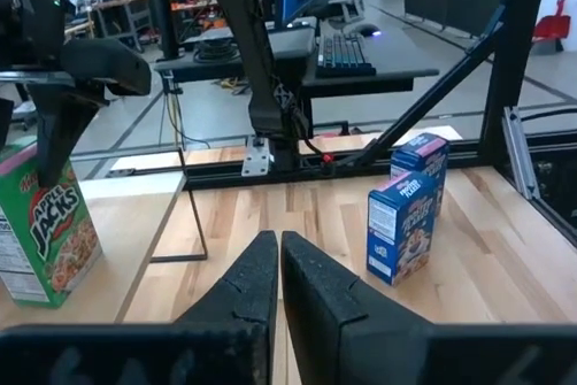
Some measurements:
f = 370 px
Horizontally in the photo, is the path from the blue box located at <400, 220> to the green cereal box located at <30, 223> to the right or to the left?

left

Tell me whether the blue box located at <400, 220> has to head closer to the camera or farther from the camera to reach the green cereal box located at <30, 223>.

closer

